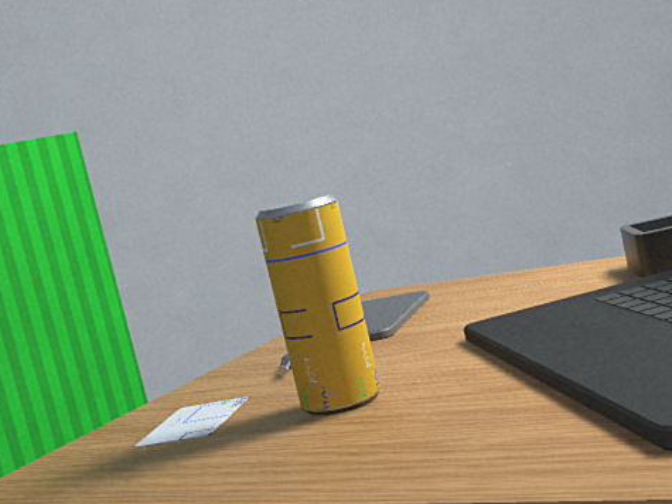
Operator: From the camera's point of view, is the can seen at (319, 305) more than 30 cm away? Return JSON.
Robot: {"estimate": true}
Operator: How far is pixel (360, 351) from me, looking through this camera? Report lengths in cm. Return JSON.
Robot: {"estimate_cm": 68}
Operator: Estimate the camera's range to the card seen at (193, 422). Report lengths in cm. Return JSON.
Robot: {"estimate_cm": 75}
Operator: So how far away from us is pixel (75, 299) in this picture? Report lengths in cm. Return JSON.
Robot: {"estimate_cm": 128}
